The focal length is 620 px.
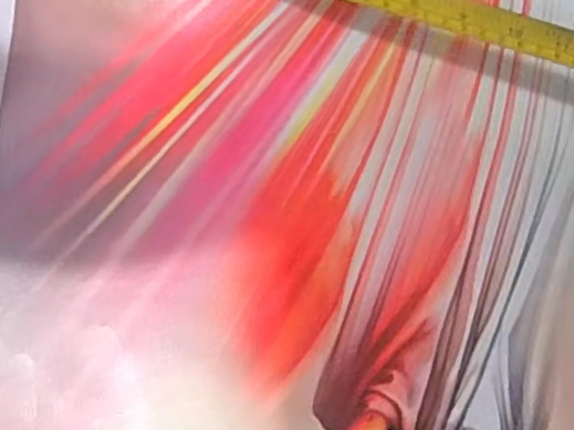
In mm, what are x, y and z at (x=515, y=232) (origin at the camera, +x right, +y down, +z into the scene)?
(123, 10, 325)

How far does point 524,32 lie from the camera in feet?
0.955

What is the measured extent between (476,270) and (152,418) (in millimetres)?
181

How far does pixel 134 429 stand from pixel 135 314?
0.058 meters

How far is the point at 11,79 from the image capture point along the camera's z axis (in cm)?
30.5

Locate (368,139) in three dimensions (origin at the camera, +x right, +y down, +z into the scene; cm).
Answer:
(4.2, -3.8, 31.2)

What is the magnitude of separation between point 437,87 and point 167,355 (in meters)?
0.191

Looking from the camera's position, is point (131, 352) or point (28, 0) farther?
point (131, 352)

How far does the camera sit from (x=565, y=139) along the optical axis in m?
0.315

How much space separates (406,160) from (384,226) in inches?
1.41

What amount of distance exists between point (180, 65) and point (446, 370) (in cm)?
21.0

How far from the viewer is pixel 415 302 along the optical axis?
1.090 feet

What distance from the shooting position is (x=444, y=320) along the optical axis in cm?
33.4

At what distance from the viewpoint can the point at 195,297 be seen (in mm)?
325

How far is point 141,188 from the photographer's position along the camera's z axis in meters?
0.315

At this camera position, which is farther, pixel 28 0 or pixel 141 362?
pixel 141 362

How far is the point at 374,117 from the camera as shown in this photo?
1.013 ft

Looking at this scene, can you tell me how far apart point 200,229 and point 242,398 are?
9.1 centimetres

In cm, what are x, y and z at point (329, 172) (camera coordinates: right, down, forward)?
(2.2, -2.2, 31.5)

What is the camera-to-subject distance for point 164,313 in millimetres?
326
